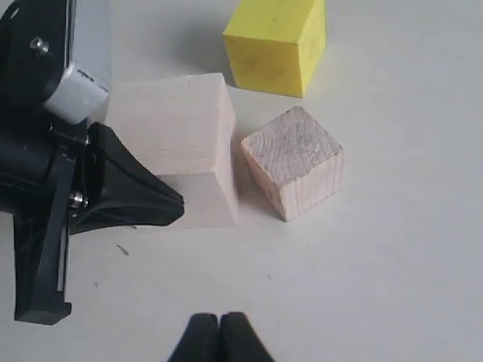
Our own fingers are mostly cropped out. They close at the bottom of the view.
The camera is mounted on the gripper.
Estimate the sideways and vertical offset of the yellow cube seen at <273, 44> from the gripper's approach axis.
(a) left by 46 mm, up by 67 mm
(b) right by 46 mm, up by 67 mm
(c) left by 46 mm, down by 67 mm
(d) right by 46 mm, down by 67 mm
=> (b)
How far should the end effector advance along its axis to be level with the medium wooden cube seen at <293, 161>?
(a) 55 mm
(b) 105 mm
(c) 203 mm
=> (c)
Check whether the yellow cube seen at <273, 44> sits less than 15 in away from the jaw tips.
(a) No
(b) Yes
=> (b)
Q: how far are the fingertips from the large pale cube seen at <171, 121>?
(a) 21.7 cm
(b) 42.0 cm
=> (a)
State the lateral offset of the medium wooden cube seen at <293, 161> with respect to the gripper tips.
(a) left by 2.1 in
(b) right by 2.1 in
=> (b)
